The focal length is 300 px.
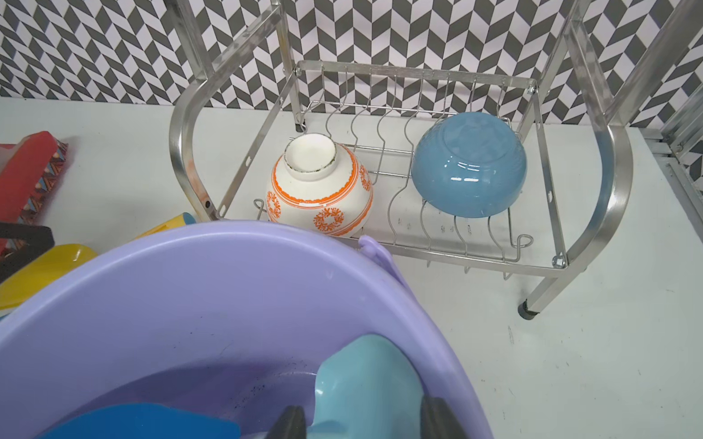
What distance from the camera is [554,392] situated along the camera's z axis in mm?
256

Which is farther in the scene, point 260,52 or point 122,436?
point 260,52

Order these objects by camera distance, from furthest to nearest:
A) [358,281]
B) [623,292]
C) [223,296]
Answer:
[623,292] → [223,296] → [358,281]

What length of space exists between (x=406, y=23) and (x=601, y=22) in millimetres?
228

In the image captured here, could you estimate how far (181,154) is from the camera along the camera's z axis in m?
0.230

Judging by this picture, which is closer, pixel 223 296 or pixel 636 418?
pixel 223 296

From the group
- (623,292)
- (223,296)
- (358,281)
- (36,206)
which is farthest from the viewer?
(36,206)

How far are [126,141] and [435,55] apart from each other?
47.8 cm

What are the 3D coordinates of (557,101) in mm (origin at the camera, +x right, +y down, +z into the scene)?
(295, -157, 453)

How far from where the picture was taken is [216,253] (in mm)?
143

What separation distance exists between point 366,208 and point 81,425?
0.235 metres

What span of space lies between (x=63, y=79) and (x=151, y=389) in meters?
0.587

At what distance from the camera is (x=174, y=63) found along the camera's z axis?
0.468m

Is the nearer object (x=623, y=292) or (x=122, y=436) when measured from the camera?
(x=122, y=436)

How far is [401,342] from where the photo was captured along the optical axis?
119mm

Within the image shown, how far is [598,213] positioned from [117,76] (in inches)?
25.60

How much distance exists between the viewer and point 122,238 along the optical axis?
35.9 centimetres

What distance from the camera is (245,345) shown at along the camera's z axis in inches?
7.42

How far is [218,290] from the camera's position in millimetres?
156

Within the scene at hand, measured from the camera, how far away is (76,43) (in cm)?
46.2

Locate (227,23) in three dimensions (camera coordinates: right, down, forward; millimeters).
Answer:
(-170, -250, 427)

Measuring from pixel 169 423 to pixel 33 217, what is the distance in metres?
0.397

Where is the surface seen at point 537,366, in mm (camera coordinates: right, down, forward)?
(168, 125, 268)
